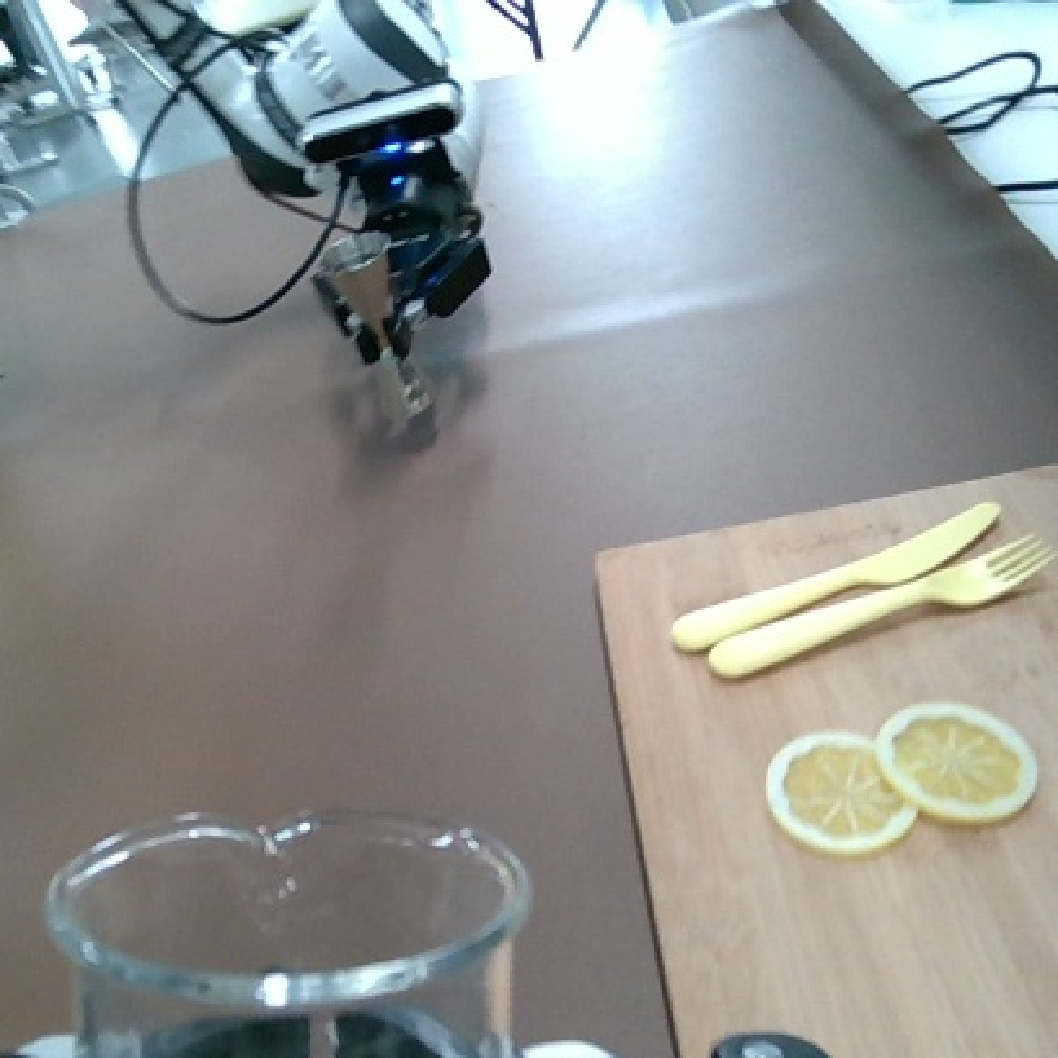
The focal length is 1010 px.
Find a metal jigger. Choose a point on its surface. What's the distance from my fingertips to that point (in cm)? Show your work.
Where the fingertips would meet: at (336, 989), depth ≈ 16.4 cm
Metal jigger: at (358, 259), depth ≈ 66.2 cm
Forward = object depth - fingertip depth = 66.2 - 16.4 = 49.8 cm
Right of the fingertips ≈ -1.8 cm
Down from the fingertips ≈ -30.2 cm
Total distance = √(forward² + right² + down²) = √(49.8² + (-1.8)² + (-30.2)²) = 58.3 cm
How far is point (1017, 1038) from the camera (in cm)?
32.3
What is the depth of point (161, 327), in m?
1.03
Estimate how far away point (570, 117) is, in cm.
114.5
